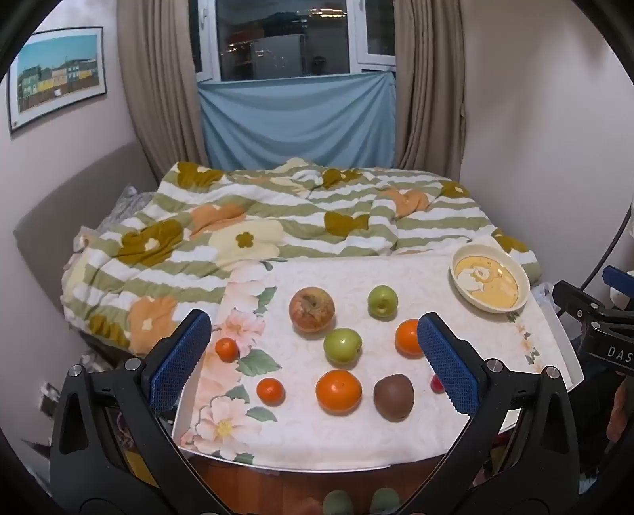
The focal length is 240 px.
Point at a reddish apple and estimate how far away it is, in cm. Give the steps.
Location: (312, 309)
Opposite edges: (289, 310), (335, 310)
Apparent span = 335 - 289 = 46 px
True span ≈ 7.0 cm
Distance = focal length × true span / apparent span = 240 × 7.0 / 46 = 36.5 cm
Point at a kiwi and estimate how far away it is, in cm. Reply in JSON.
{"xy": [393, 396], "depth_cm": 24.7}
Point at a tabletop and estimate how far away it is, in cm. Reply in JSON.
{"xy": [357, 444], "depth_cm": 22.8}
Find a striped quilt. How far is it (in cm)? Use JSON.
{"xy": [277, 222], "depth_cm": 90.6}
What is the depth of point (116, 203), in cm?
102.6
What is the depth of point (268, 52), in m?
1.193
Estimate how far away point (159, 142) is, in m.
1.290
